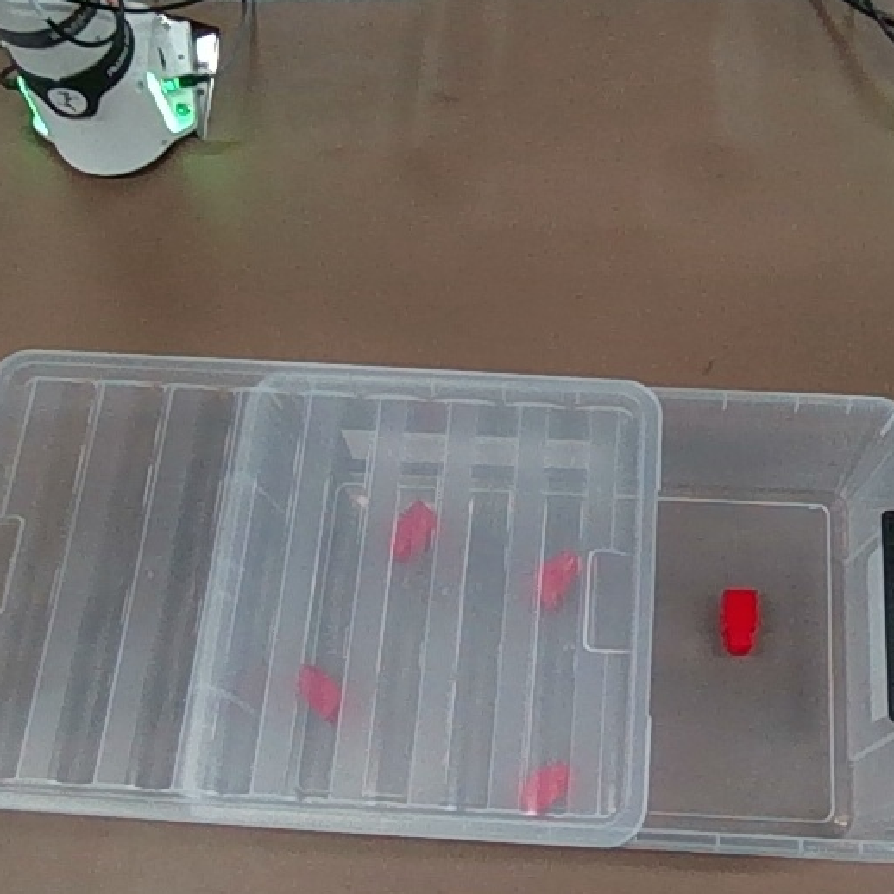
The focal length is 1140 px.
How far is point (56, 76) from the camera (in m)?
1.163
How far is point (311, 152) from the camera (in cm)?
131.4
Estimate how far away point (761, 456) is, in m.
1.163
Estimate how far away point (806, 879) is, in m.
1.020
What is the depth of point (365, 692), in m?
0.907
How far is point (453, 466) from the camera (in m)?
0.964
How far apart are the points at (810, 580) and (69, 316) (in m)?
0.838
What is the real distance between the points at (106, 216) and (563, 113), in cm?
53.5
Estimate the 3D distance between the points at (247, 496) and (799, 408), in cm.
56.8
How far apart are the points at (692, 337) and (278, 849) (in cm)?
66.0
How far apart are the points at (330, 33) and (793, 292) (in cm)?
64.7
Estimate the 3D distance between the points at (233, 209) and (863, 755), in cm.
89.5
